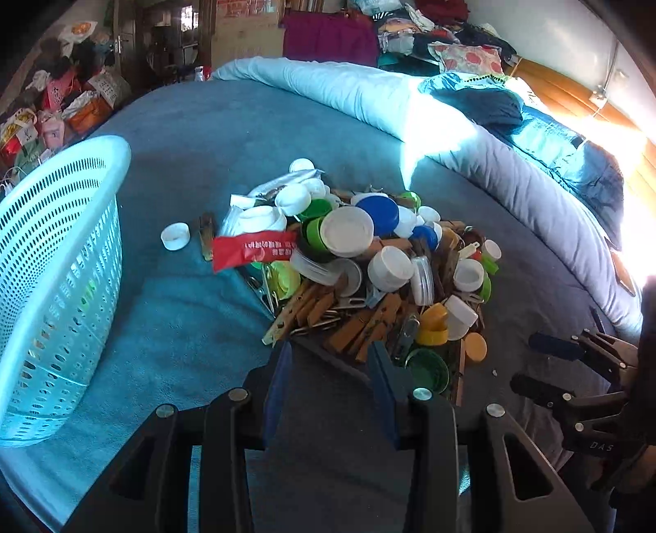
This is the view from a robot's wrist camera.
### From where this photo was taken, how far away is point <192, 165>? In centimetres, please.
Approximately 31.2 cm.

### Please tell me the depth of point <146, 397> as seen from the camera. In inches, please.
5.0 in or so.

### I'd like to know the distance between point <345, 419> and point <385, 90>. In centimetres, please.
It comes to 60.5 cm.

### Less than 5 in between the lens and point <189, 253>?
No.

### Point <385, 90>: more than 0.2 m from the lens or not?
Yes.

